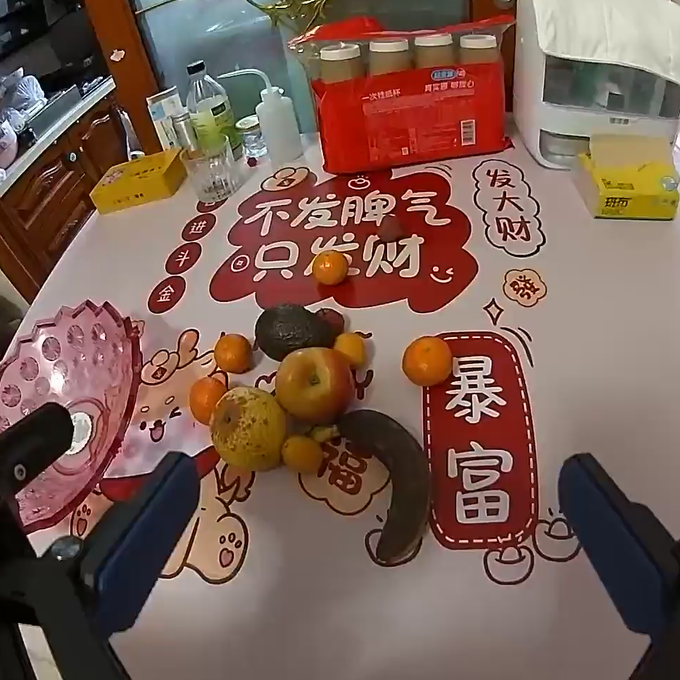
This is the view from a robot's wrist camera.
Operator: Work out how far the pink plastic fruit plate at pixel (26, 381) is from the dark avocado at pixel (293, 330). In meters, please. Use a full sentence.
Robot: The real-world distance between the pink plastic fruit plate and the dark avocado is approximately 0.371 m.
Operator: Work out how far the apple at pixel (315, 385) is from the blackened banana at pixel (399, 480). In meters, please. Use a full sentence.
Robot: The real-world distance between the apple and the blackened banana is approximately 0.105 m.
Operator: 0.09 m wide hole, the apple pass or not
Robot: Yes.
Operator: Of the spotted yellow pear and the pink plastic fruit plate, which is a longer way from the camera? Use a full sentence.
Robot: When the spotted yellow pear and the pink plastic fruit plate are compared by camera distance, the farther is the pink plastic fruit plate.
